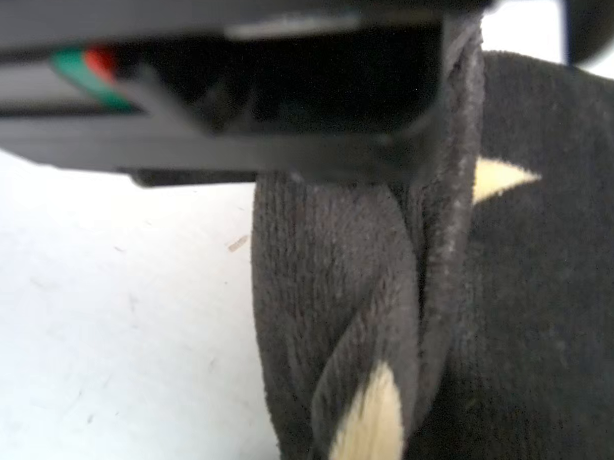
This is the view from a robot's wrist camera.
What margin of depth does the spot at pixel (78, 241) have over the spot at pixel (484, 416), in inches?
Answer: 1.6
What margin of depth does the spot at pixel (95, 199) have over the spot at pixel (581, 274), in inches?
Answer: 1.2
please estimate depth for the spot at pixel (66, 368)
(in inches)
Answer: 4.4
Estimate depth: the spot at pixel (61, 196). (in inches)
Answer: 5.0
